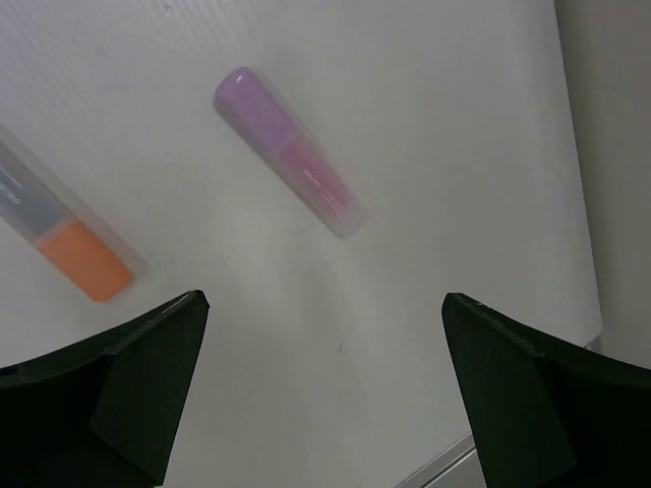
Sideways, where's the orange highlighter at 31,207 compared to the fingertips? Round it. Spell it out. Left: fourteen centimetres.
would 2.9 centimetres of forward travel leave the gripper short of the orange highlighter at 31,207 Yes.
